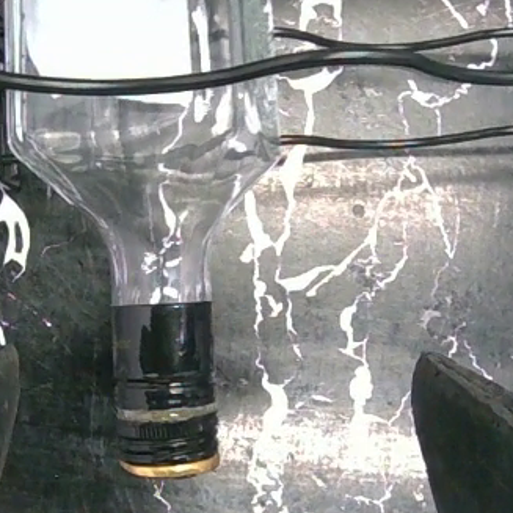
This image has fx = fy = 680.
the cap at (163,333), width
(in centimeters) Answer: 2.6cm
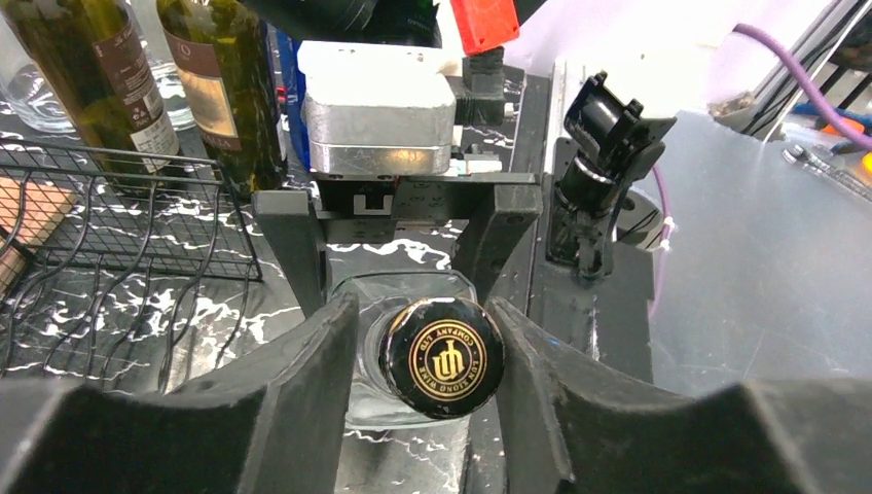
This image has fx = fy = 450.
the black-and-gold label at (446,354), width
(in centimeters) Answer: 1.9cm
